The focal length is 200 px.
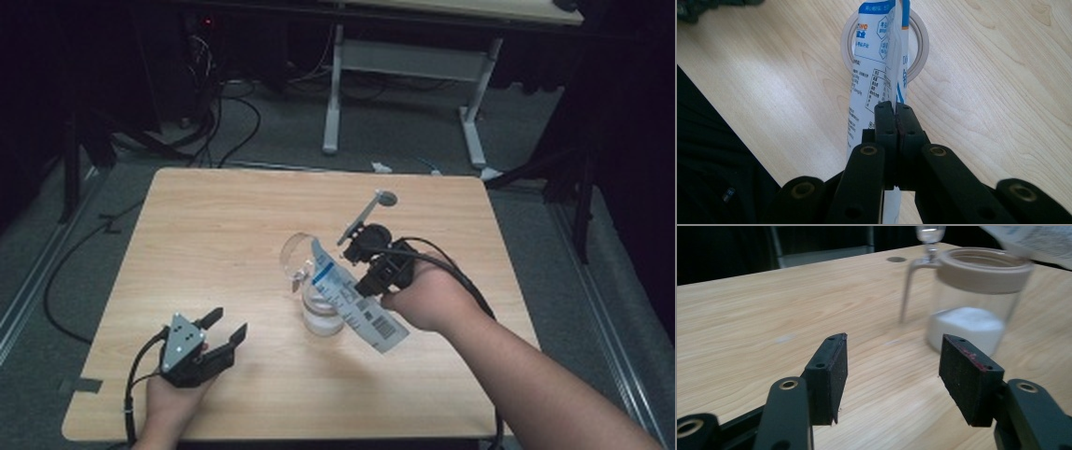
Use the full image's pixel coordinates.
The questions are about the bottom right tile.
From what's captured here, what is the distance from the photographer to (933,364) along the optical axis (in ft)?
0.67

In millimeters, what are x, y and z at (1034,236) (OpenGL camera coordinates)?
(126, 80, -159)

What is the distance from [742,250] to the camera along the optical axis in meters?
1.30

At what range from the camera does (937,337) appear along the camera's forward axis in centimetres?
21.2

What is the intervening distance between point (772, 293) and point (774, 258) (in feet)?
4.51

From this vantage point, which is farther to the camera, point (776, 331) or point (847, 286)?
point (847, 286)

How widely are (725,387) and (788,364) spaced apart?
0.181 ft

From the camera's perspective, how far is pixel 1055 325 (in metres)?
0.26

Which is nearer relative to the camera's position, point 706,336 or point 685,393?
point 685,393

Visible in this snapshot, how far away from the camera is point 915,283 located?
1.241ft

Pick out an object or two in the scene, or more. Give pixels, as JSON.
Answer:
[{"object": "glass jar", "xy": [976, 304]}]

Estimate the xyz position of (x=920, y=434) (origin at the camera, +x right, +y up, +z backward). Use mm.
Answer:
(33, -70, -146)

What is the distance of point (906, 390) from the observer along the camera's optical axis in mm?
178

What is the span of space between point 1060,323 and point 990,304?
17.3cm

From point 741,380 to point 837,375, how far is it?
0.506 feet

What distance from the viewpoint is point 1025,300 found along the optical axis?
1.053 feet

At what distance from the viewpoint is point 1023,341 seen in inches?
9.20

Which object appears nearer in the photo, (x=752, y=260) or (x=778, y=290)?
(x=778, y=290)
